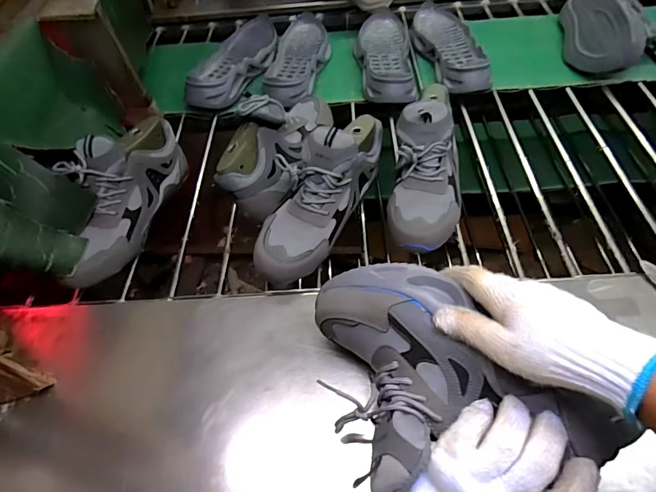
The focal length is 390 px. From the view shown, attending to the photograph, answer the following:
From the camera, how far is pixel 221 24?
40.02 inches

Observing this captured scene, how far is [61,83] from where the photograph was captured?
23.87 inches

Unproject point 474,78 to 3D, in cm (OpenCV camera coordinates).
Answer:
(27.9, -32.0, 74.6)

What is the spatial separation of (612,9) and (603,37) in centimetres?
5.6

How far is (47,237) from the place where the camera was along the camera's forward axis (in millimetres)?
515

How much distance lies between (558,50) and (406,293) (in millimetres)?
774

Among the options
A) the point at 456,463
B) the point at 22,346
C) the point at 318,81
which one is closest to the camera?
the point at 456,463

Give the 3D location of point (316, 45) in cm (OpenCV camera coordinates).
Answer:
(-2.7, -46.0, 89.1)

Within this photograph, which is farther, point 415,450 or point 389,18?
point 389,18

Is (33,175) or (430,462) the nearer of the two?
(430,462)

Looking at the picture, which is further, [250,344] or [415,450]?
[250,344]

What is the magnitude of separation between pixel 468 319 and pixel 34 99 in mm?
647

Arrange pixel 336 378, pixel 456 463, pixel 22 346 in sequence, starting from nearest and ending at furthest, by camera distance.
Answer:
1. pixel 456 463
2. pixel 336 378
3. pixel 22 346

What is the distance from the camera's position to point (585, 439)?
1.039 ft

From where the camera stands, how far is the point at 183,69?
905 millimetres

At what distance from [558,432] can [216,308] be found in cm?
38.8

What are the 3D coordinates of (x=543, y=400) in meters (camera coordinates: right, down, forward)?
(0.178, 0.128, 0.327)

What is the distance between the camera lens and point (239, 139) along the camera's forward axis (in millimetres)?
580

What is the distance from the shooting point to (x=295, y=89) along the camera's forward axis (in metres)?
0.78

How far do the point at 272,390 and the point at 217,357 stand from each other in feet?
0.29

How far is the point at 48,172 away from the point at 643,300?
788 mm

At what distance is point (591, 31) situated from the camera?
30.30 inches

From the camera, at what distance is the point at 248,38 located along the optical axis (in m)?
0.88
